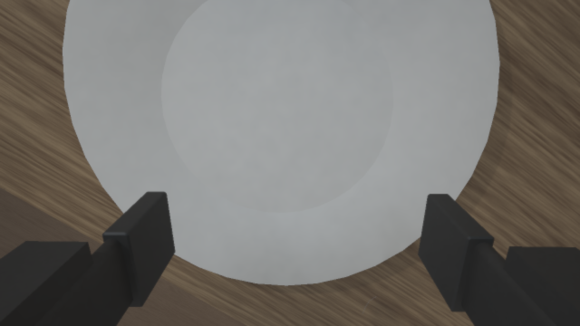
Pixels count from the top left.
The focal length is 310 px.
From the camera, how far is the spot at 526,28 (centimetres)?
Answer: Estimated at 16.9 centimetres.
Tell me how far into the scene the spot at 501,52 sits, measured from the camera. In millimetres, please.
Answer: The spot at 501,52 sits about 174 millimetres away.
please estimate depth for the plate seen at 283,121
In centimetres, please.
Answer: It's 19.2 centimetres away.
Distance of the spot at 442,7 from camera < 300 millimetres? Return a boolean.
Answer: True
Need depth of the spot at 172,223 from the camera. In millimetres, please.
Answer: Its depth is about 212 millimetres.
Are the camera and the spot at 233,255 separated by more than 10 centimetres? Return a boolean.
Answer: True
